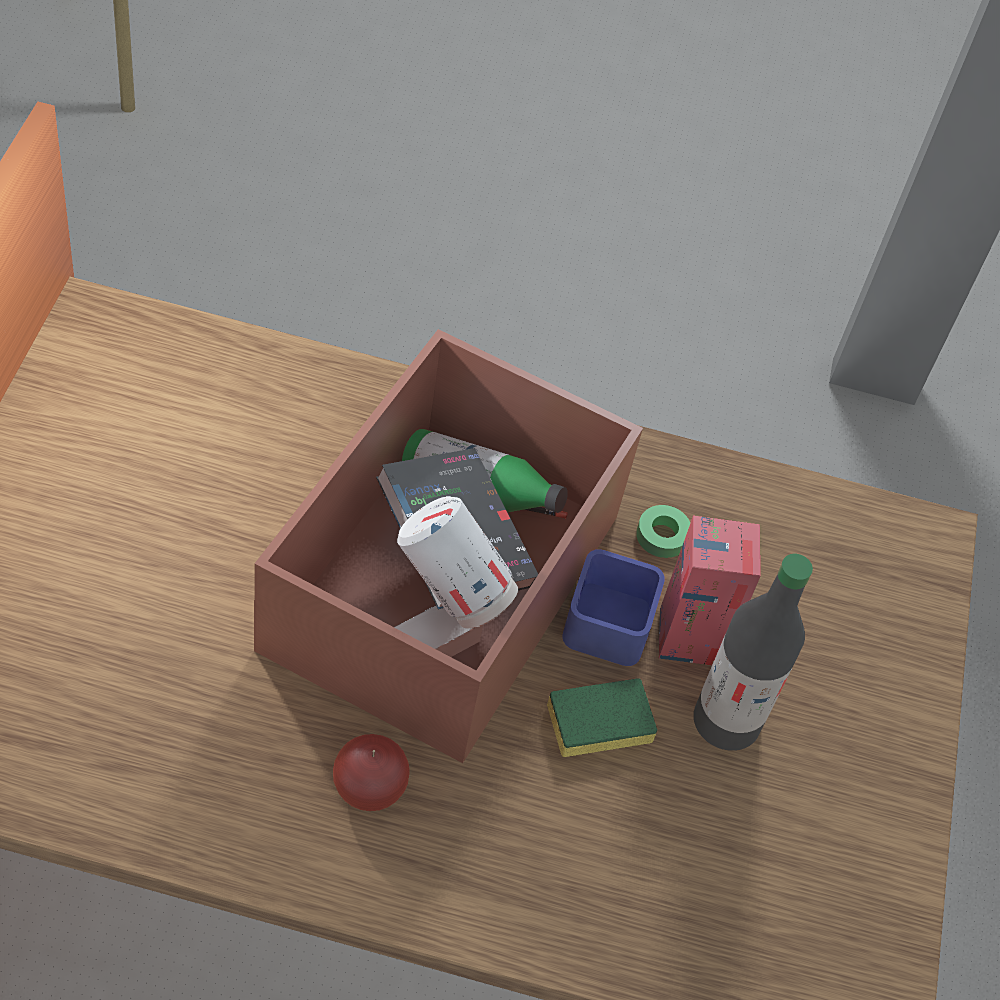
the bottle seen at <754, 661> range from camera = 5.7 ft.
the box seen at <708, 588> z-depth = 5.9 ft.
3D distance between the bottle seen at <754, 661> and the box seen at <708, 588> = 0.4 ft.
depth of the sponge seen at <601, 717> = 6.1 ft.
